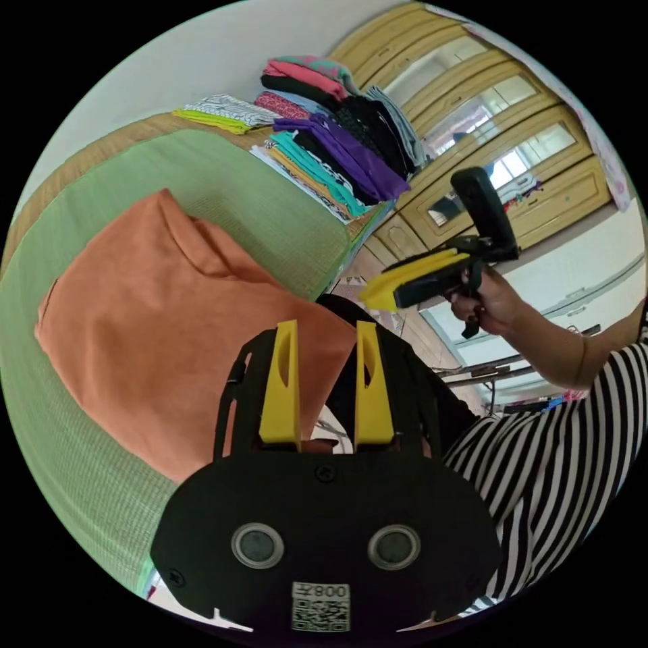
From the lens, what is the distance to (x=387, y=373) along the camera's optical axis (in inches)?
3.39

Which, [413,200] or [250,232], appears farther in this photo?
[413,200]

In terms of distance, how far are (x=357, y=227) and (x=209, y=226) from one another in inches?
16.32

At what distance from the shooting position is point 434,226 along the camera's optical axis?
3.602ft

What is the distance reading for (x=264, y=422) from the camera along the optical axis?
0.217 ft

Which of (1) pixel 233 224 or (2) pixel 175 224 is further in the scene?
(1) pixel 233 224

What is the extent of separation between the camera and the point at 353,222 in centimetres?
50.8

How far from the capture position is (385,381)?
82 mm

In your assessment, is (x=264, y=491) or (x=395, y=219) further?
(x=395, y=219)

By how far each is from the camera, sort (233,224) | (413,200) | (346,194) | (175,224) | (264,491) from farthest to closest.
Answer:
(413,200) → (346,194) → (233,224) → (175,224) → (264,491)

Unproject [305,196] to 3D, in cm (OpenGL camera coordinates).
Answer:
(-6.2, 36.1, -43.7)

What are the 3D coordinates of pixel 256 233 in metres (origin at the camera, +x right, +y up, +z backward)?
(-0.143, 0.191, -0.332)

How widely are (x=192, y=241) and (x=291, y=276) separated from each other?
18.6cm

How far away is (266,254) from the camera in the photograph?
1.091 feet

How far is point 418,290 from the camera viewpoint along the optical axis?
0.136 m

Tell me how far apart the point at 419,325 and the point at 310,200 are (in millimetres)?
1675

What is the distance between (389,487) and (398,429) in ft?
0.080

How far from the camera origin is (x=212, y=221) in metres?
0.288

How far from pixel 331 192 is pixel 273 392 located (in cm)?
52.9

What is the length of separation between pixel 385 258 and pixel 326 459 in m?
1.623

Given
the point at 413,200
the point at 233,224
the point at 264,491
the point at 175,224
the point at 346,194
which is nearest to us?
the point at 264,491

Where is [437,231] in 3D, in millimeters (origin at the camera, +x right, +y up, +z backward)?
(777, 708, -1114)

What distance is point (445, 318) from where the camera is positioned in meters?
1.674
